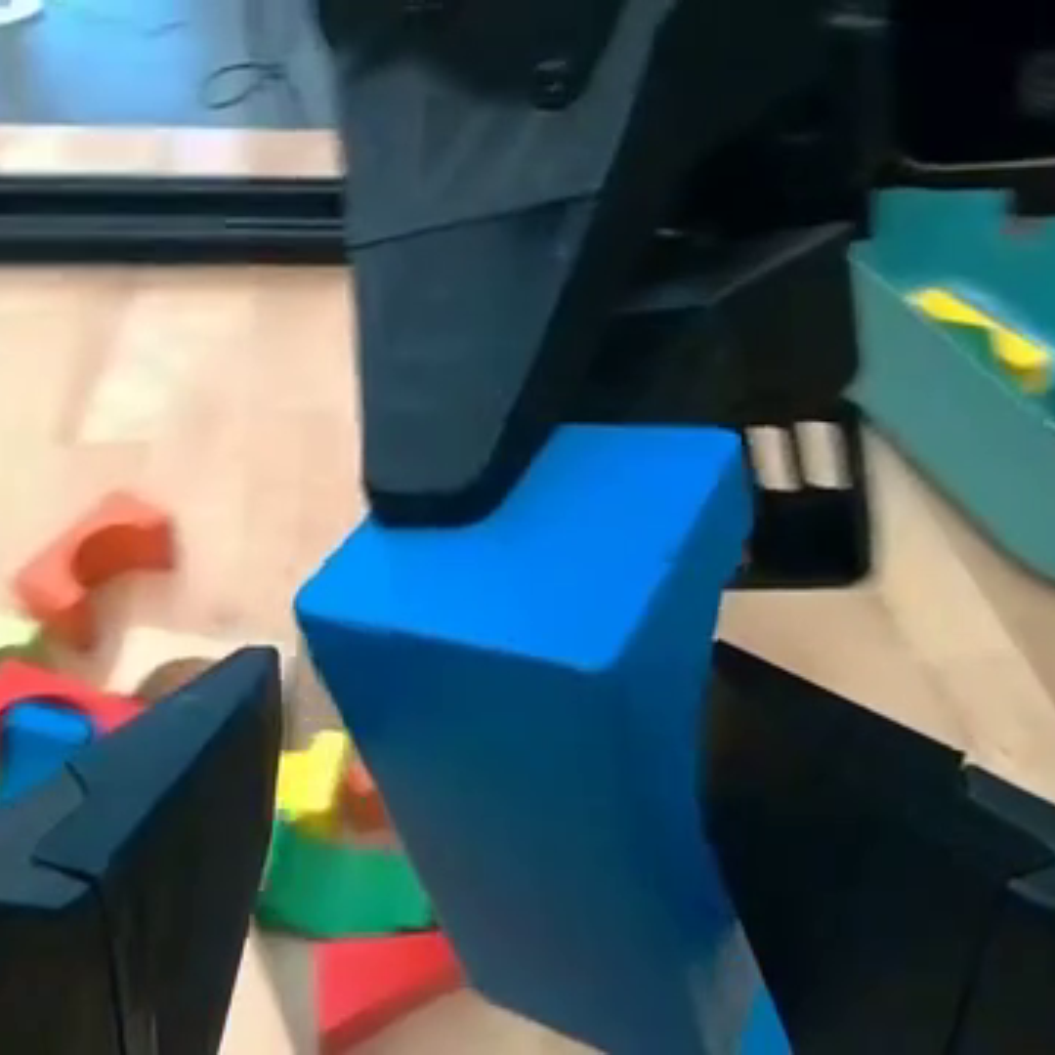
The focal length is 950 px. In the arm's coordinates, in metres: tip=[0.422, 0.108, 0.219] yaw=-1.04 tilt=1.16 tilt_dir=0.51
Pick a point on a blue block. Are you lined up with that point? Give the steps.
Blue block: at (48, 731)
Going straight down, the gripper lands at: (485, 702)
Error right in the image ~ -0.123 m
Error up in the image ~ 0.121 m (as if seen from straight overhead; perspective puts the point's pixel below the landing spot)
Image right, in the arm's axes = (cos(yaw), sin(yaw)) = (cos(-1.04), sin(-1.04)) = (0.506, -0.862)
Image up, in the arm's axes = (-sin(yaw), cos(yaw)) = (0.862, 0.506)
Move = error right * image right + error up * image up = -0.123 * (0.506, -0.862) + 0.121 * (0.862, 0.506) = (0.042, 0.167) m
Goal = tip + move = (0.422, 0.108) + (0.042, 0.167) = (0.464, 0.275) m
Length of the move = sqrt(0.042**2 + 0.167**2) = 0.172 m
Lined up (within 0.02 m)? 0.172 >= 0.02, so no
